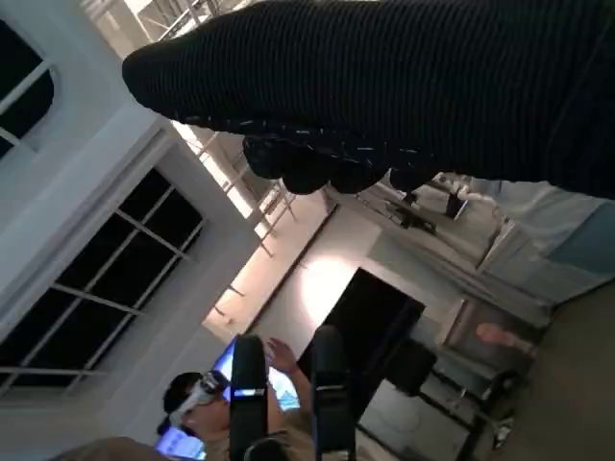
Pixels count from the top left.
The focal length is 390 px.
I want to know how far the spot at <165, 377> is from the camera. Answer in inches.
Its depth is about 63.3 inches.
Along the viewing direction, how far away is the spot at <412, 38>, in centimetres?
I'd estimate 5.9 centimetres.
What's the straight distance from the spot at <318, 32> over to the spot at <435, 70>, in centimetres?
The distance is about 2.1 centimetres.
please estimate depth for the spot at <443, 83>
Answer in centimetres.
It's roughly 5.9 centimetres from the lens.
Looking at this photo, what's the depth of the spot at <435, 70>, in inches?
Close to 2.3 inches.
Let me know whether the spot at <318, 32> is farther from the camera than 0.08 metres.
No.
